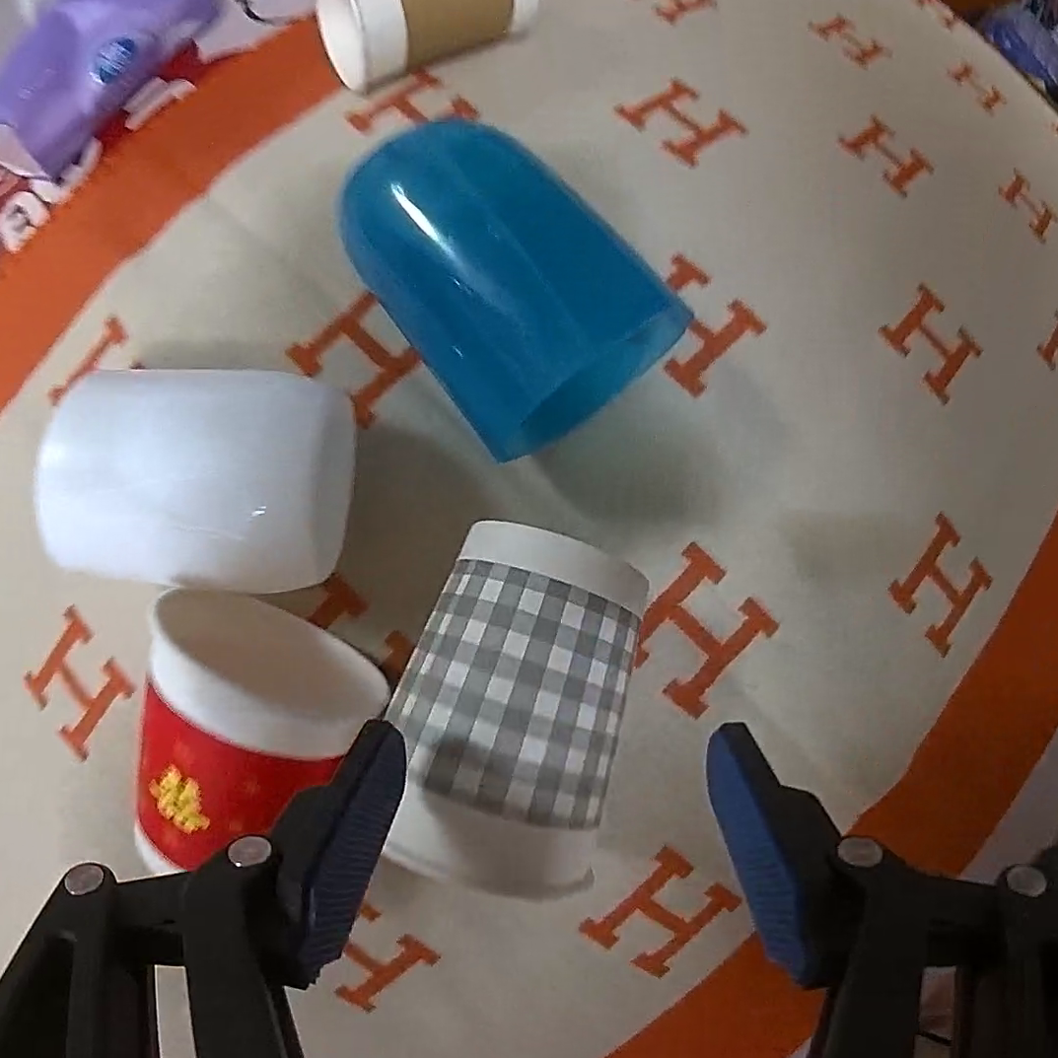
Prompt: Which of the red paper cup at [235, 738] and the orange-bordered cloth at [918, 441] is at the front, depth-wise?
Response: The red paper cup

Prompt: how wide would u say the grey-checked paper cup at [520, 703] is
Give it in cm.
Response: 5.9 cm

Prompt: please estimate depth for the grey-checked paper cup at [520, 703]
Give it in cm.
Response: 13.9 cm

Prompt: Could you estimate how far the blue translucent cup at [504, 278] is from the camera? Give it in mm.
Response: 146 mm

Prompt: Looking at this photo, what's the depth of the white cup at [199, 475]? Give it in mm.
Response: 140 mm

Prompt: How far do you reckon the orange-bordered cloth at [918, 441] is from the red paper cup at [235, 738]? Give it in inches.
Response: 10.5 in

